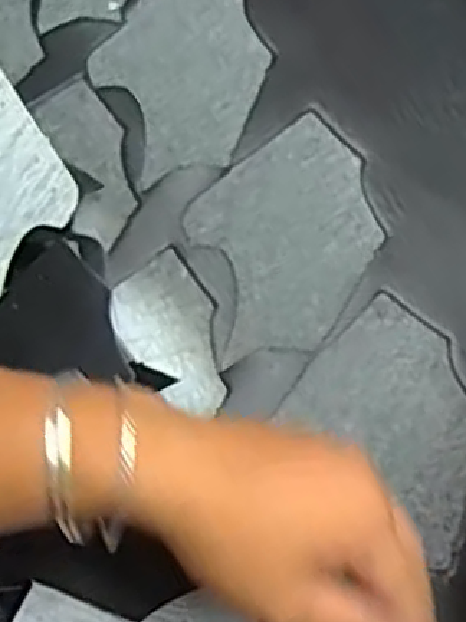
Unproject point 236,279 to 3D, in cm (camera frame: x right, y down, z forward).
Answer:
(0.1, -1.6, 48.7)

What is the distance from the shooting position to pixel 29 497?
1.116ft

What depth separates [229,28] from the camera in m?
0.544

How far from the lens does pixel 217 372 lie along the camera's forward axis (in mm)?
464

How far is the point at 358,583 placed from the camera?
0.351 meters

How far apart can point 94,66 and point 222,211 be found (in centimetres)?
11.5

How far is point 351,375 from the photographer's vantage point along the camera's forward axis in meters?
0.472

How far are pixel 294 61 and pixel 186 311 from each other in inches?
6.47

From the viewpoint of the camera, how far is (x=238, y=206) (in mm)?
502

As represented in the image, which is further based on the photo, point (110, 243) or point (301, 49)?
point (301, 49)

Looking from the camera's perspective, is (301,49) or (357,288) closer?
(357,288)

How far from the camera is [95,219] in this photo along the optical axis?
49.0 cm

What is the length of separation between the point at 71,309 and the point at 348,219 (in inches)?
6.06

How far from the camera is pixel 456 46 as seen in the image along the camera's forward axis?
0.548 meters

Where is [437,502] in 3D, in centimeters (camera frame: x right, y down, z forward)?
(9.7, 9.1, 44.9)

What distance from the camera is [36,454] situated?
1.114 feet

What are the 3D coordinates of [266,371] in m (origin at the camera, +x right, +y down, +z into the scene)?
(0.016, 0.030, 0.466)

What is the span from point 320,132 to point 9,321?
19.7cm

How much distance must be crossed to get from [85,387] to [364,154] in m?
0.236

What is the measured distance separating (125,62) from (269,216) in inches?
4.93

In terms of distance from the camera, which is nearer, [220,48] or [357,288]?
[357,288]
